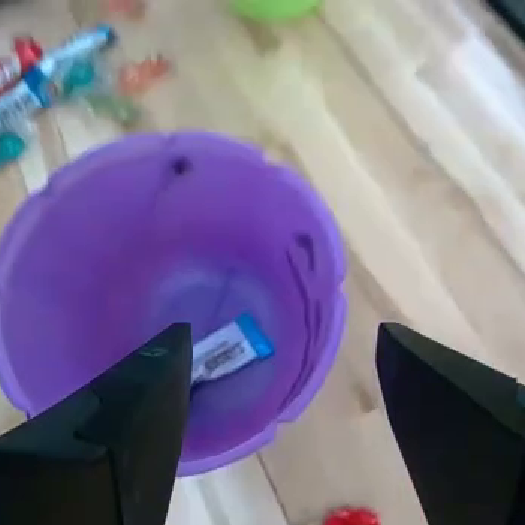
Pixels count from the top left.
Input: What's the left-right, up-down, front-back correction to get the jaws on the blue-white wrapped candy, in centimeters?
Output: 2.8 centimeters left / 11.8 centimeters down / 19.6 centimeters forward
